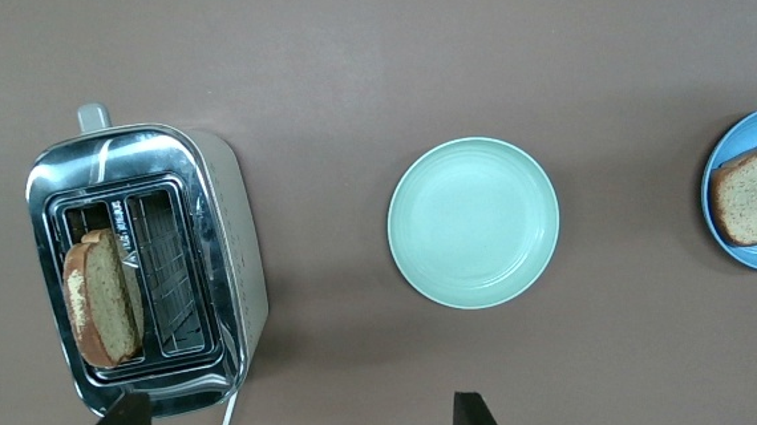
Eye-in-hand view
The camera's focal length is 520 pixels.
Which side of the toaster near [160, 183] is its near side to the gripper, right or left, as the camera sees it?
(a) left
(b) right

(b)

If the camera turned toward the slice near [100, 308] and badly overshot, from which edge of the view would the slice near [100, 308] leave, right or left?
(a) right
(b) left

(a)

For the toaster near [160, 183] to switch to the other side of the gripper, must it move right or left in the camera's view?
(a) right
(b) left

(a)

